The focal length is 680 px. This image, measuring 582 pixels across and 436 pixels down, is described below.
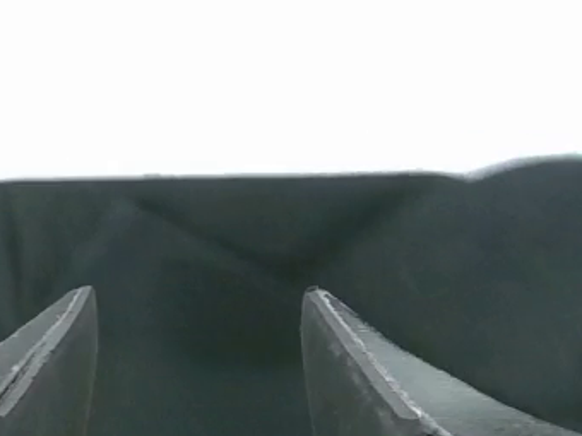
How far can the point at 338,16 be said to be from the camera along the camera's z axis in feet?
0.579

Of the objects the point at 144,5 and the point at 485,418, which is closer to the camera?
the point at 485,418

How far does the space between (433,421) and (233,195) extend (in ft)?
0.341

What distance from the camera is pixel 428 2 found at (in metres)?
0.177

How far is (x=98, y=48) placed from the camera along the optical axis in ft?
0.571

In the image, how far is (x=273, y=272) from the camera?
18.2cm

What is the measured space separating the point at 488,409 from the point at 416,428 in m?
0.015

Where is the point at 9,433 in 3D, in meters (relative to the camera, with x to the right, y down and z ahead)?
(-0.035, 0.027, 0.079)

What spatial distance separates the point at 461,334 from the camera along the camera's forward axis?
17.9cm

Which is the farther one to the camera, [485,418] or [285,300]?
[285,300]

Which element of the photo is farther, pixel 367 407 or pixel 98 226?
pixel 98 226

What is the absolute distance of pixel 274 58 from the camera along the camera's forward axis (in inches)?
7.00

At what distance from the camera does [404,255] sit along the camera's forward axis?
0.179 m

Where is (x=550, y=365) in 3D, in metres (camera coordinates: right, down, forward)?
(0.065, 0.037, 0.179)

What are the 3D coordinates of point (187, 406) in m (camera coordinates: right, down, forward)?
(-0.029, 0.053, 0.186)

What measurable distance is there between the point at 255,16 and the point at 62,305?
90 millimetres

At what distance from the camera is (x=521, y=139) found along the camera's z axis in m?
0.187

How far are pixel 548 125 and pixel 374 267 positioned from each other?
60mm

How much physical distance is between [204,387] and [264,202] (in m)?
0.055

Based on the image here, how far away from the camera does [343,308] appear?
141mm

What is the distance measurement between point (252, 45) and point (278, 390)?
94mm
